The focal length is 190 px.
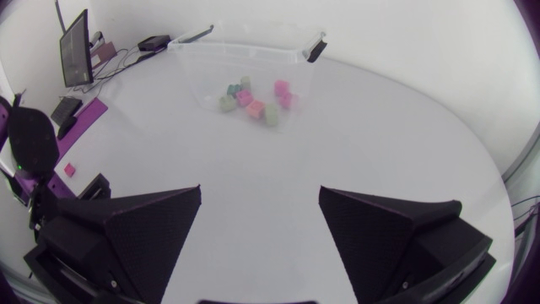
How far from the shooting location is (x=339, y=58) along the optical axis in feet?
1.918

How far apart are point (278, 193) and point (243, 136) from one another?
141 mm

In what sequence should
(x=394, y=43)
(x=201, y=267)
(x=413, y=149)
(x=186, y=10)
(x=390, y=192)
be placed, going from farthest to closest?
(x=186, y=10)
(x=394, y=43)
(x=413, y=149)
(x=390, y=192)
(x=201, y=267)

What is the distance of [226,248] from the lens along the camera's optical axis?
23.8 cm

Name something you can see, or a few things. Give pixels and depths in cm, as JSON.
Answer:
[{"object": "container", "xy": [245, 52], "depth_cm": 25.0}]

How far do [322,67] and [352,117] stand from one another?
0.241 m

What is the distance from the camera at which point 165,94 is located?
1.710 feet

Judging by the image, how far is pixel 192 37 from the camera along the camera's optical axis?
0.374 metres

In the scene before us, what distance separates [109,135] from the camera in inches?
16.56

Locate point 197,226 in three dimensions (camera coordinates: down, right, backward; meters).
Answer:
(0.128, -0.099, -0.261)

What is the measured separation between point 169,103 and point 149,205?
499mm

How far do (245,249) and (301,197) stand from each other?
115 mm

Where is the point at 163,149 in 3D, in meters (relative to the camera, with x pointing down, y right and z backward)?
(0.014, -0.211, -0.370)

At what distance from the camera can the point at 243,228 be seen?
0.845ft

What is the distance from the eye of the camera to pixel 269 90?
306 mm

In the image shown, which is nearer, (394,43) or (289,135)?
(289,135)

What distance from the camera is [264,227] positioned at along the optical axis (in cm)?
25.7

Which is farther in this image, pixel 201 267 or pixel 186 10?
pixel 186 10
